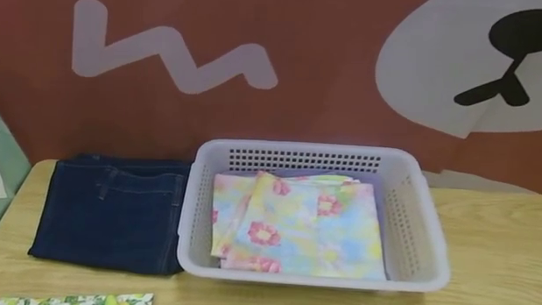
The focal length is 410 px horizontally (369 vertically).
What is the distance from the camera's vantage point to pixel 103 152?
74.9cm

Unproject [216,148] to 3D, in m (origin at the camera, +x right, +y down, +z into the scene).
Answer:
(-0.090, -0.007, 0.668)

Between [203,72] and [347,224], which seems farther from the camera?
[347,224]

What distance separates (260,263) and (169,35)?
13.75 inches

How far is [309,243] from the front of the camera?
23.43 inches

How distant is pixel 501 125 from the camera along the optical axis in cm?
62.7

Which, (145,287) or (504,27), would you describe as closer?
(504,27)

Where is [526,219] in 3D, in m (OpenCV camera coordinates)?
(0.424, 0.126, 0.728)

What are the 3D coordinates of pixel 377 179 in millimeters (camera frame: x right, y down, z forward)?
(171, 50, 690)

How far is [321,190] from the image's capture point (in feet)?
2.187

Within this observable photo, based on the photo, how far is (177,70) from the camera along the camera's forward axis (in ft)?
1.861

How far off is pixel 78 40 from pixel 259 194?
0.355 m

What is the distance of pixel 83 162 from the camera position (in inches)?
28.73

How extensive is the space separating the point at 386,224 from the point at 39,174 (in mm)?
611

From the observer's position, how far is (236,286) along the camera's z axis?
607 mm

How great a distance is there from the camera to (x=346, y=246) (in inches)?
23.40

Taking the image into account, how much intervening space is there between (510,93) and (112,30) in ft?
1.753

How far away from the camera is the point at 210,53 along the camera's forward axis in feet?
1.773

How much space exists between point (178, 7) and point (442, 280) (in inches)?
19.48

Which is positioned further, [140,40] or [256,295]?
[256,295]

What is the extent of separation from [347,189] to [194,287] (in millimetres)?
287
